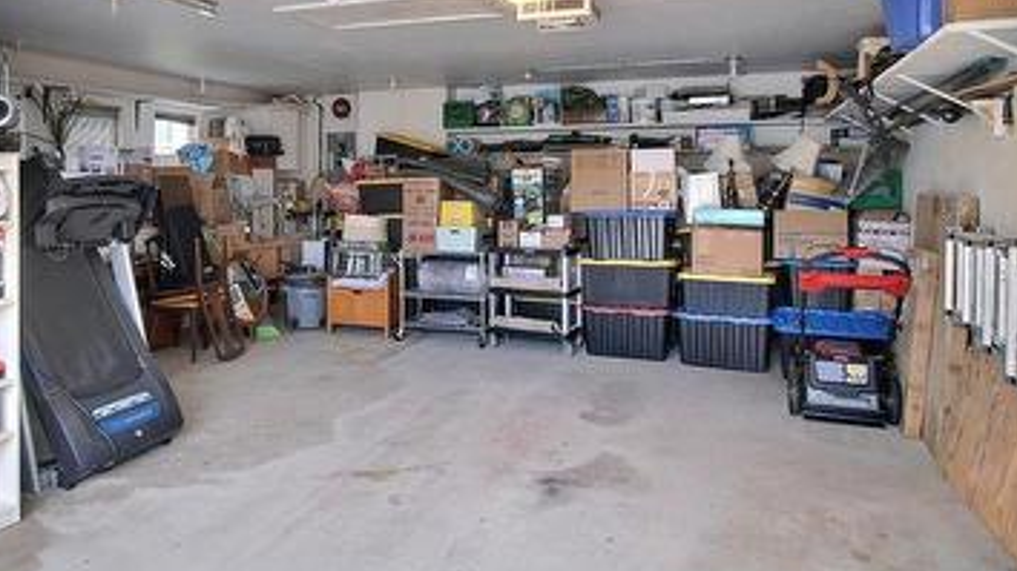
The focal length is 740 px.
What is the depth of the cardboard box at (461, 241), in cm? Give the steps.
Opposite edges: (435, 239), (481, 240)
True size ≈ 36.1 cm
Size in pixels = √((481 − 435)² + (240 − 239)²) = 46 px
Distance from the camera = focal length × true size ÷ size in pixels = 740 × 36.1 ÷ 46 = 580.7 cm
